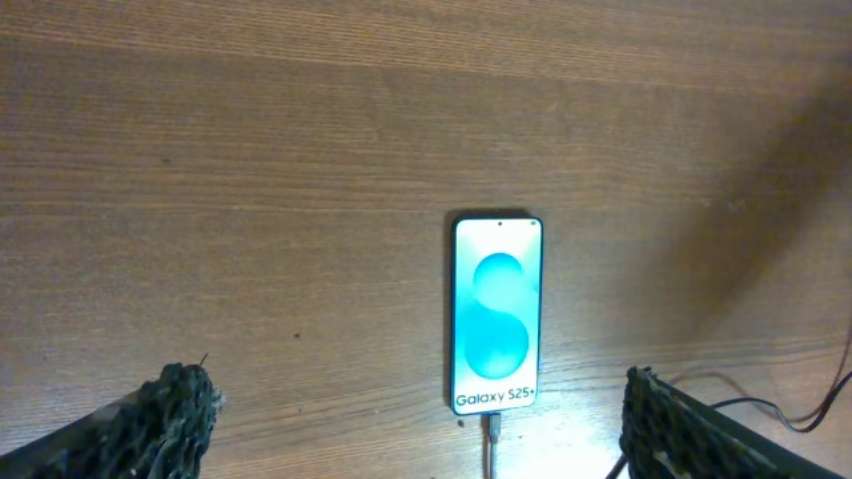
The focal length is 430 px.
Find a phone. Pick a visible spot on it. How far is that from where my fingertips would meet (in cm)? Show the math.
Where the fingertips would meet: pixel (422, 393), depth ≈ 9.5 cm
Phone: pixel (498, 244), depth ≈ 33.7 cm
Ahead = object depth − fingertip depth = 33.7 − 9.5 = 24.2 cm
Right of the fingertips ≈ 5.7 cm
Down from the fingertips ≈ -3.1 cm
Distance = √(ahead² + right² + down²) = √(24.2² + 5.7² + (-3.1)²) = 25.1 cm
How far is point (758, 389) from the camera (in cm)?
44.5
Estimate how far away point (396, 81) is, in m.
0.31
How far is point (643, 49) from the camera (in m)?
0.37
